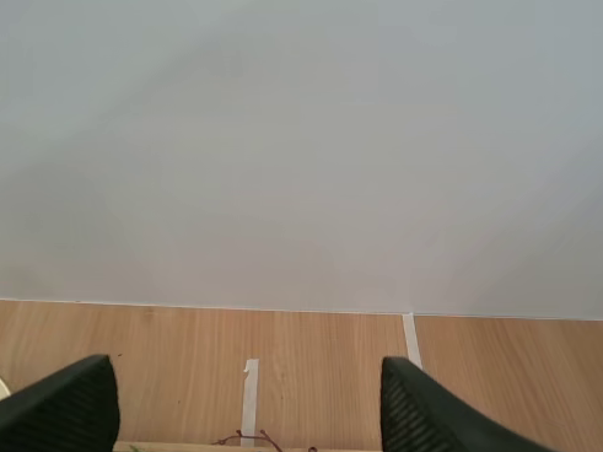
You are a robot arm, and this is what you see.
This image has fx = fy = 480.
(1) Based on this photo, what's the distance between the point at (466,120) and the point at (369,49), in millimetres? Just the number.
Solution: 90
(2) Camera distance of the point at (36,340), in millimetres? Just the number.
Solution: 467
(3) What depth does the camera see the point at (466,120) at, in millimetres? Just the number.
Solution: 335
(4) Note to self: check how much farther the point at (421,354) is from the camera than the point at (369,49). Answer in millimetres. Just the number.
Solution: 185
